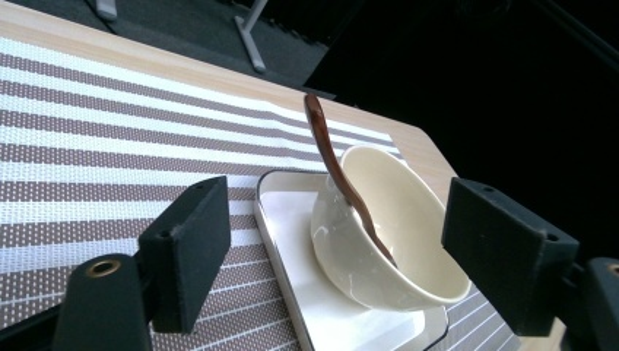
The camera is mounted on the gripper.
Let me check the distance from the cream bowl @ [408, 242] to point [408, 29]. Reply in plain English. Estimated: 139.2 centimeters.
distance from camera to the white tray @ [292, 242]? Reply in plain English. Its depth is about 22.9 centimeters.
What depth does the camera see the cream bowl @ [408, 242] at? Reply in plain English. 26.6 centimeters, roughly.
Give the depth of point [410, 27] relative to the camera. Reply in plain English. That's 140.2 centimeters.
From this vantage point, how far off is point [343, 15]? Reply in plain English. I'd estimate 241.1 centimeters.
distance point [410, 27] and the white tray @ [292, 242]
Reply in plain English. ~144.6 centimeters
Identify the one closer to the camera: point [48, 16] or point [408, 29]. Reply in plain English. Pretty sure it's point [48, 16].
